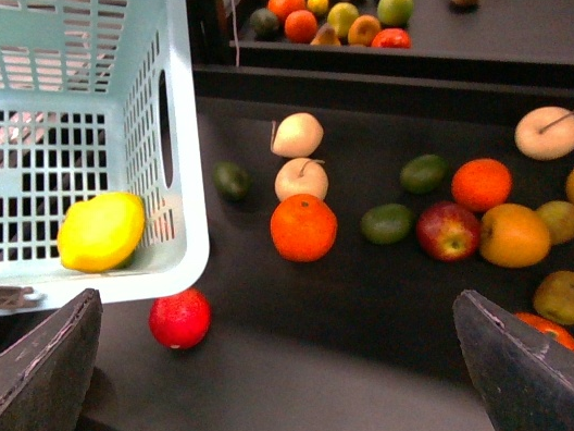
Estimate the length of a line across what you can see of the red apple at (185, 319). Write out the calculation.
Actual span ≈ 7.4 cm
Edges: (151, 331), (210, 311)
Span in the image = √((210 - 151)² + (331 - 311)²) = 62 px
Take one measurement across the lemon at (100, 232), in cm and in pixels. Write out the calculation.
Actual span ≈ 8.2 cm
Edges: (58, 232), (144, 232)
Span in the image = 144 - 58 = 86 px
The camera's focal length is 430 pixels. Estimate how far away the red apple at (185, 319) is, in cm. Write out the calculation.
Distance = focal length × actual span / span in the image = 430 × 7.4 / 62 = 51.3 cm
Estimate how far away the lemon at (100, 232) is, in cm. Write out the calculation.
Distance = focal length × actual span / span in the image = 430 × 8.2 / 86 = 41.0 cm
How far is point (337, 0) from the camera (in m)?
1.007
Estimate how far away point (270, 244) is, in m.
0.662
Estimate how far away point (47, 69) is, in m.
0.453
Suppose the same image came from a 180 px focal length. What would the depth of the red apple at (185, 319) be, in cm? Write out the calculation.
Distance = focal length × actual span / span in the image = 180 × 7.4 / 62 = 21.5 cm
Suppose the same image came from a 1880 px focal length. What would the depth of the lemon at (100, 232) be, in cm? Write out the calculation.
Distance = focal length × actual span / span in the image = 1880 × 8.2 / 86 = 179.3 cm
